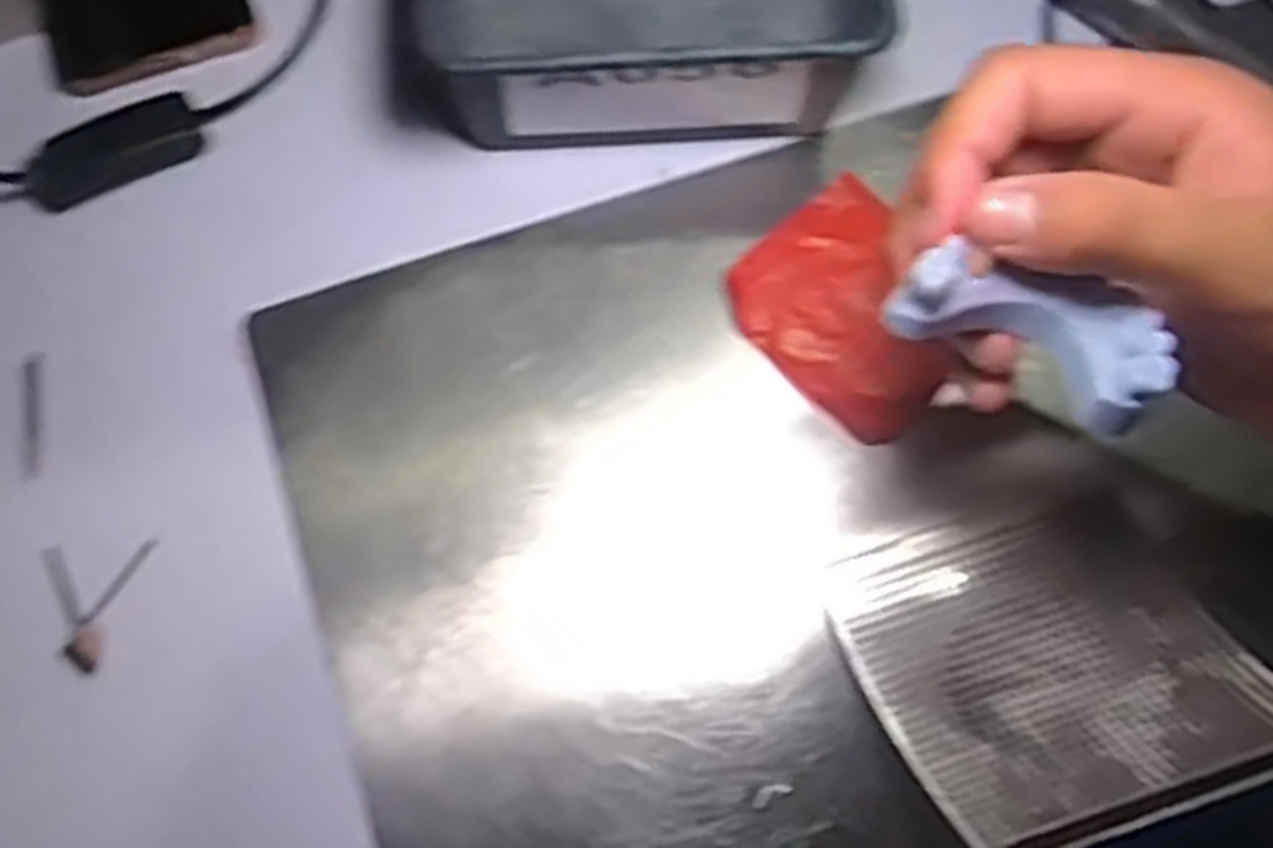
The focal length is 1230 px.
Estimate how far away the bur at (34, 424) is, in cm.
42.0
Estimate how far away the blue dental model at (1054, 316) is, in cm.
28.7
